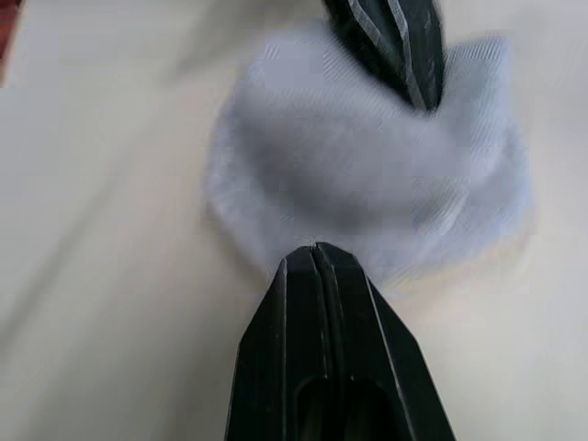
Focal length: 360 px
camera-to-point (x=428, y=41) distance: 11 cm
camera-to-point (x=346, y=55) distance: 12 cm
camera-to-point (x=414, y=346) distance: 6 cm
